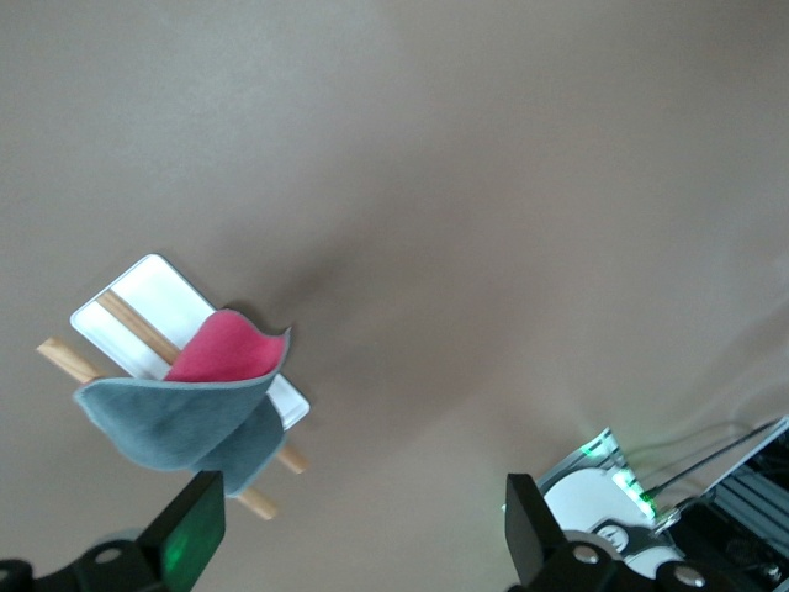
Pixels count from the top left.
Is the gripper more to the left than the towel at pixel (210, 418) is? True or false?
False
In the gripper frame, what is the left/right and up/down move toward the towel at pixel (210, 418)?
Left 0.145m, down 0.054m
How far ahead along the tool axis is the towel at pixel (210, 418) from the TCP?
Approximately 0.222m
